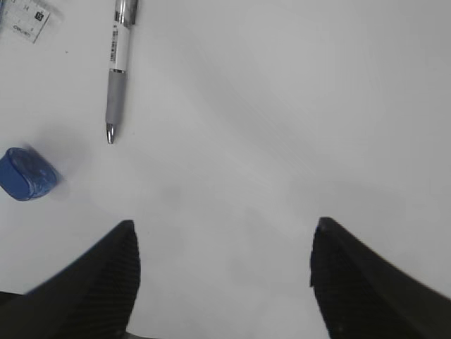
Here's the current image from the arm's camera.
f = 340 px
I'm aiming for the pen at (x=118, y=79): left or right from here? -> Left.
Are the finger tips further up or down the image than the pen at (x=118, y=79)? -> Down.
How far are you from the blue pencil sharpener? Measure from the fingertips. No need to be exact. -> Approx. 7 inches.
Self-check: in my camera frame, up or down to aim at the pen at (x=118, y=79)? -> Up.
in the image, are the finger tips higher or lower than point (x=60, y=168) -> Lower.
